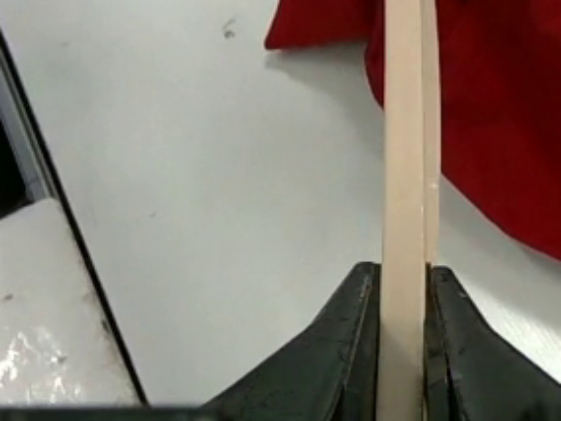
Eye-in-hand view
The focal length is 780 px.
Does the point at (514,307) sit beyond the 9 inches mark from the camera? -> Yes
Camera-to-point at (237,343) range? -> 16.8 inches
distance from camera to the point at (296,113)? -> 19.5 inches
